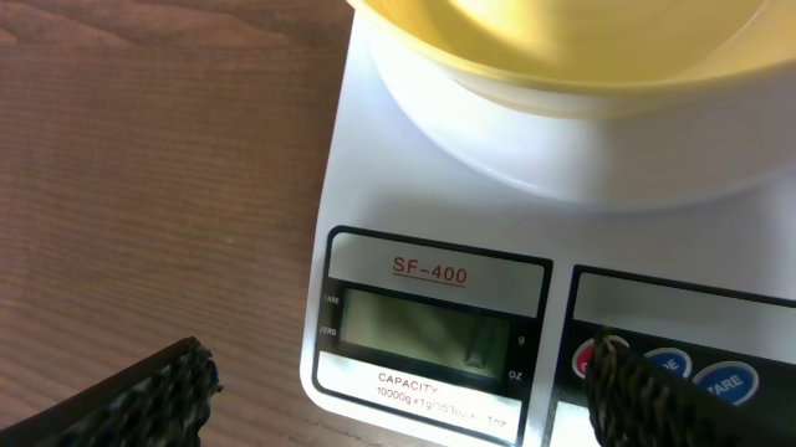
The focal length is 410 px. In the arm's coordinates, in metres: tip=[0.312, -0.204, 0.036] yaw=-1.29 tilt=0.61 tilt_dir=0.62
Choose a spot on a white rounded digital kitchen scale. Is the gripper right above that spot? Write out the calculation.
White rounded digital kitchen scale: pixel (474, 275)
Spot straight below the gripper: (419, 345)
Offset right in the picture ≈ 0.017 m
Offset up in the picture ≈ 0.021 m
Picture right, in the arm's axes = (cos(yaw), sin(yaw)) = (cos(-1.29), sin(-1.29)) = (0.277, -0.961)
Picture up, in the arm's axes = (-sin(yaw), cos(yaw)) = (0.961, 0.277)
Move = offset right × picture right + offset up × picture up = 0.017 × (0.277, -0.961) + 0.021 × (0.961, 0.277) = (0.025, -0.011) m
Target = tip + move = (0.312, -0.204) + (0.025, -0.011) = (0.337, -0.215) m
Distance to move = √(0.025² + (-0.011)²) = 0.027 m
Lined up (within 0.02 m)? 0.027 ≥ 0.02, so no
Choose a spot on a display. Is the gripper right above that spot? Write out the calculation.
Display: pixel (454, 339)
Spot straight below the gripper: (419, 345)
Offset right in the picture ≈ 0.011 m
Offset up in the picture ≈ 0.002 m
Picture right, in the arm's axes = (cos(yaw), sin(yaw)) = (cos(-1.29), sin(-1.29)) = (0.277, -0.961)
Picture up, in the arm's axes = (-sin(yaw), cos(yaw)) = (0.961, 0.277)
Move = offset right × picture right + offset up × picture up = 0.011 × (0.277, -0.961) + 0.002 × (0.961, 0.277) = (0.005, -0.010) m
Target = tip + move = (0.312, -0.204) + (0.005, -0.010) = (0.317, -0.214) m
Distance to move = √(0.005² + (-0.010)²) = 0.011 m
Lined up (within 0.02 m)? 0.011 < 0.02, so yes
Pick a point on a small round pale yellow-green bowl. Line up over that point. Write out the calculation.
Small round pale yellow-green bowl: pixel (680, 35)
Spot straight below the gripper: (419, 345)
Offset right in the picture ≈ 0.066 m
Offset up in the picture ≈ 0.078 m
Picture right, in the arm's axes = (cos(yaw), sin(yaw)) = (cos(-1.29), sin(-1.29)) = (0.277, -0.961)
Picture up, in the arm's axes = (-sin(yaw), cos(yaw)) = (0.961, 0.277)
Move = offset right × picture right + offset up × picture up = 0.066 × (0.277, -0.961) + 0.078 × (0.961, 0.277) = (0.093, -0.042) m
Target = tip + move = (0.312, -0.204) + (0.093, -0.042) = (0.405, -0.246) m
Distance to move = √(0.093² + (-0.042)²) = 0.102 m
Lined up to begin with (within 0.02 m)? 0.102 ≥ 0.02, so no
